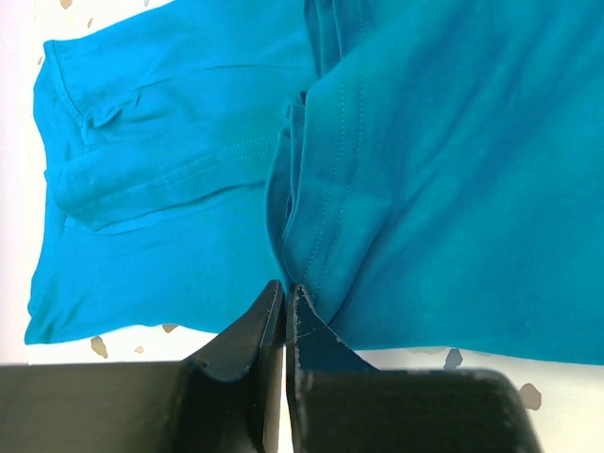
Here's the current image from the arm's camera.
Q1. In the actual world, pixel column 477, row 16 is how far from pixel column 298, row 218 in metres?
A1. roughly 0.108 m

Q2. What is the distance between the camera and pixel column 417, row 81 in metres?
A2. Roughly 0.146 m from the viewpoint.

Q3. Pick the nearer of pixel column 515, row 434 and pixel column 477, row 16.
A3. Pixel column 515, row 434 is closest.

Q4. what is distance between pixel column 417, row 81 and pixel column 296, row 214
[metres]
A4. Close to 0.072 m.

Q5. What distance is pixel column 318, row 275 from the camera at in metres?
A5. I'd say 0.155 m.

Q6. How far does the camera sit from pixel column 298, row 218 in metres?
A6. Roughly 0.152 m from the viewpoint.

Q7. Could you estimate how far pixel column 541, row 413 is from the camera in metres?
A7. Looks like 0.148 m.

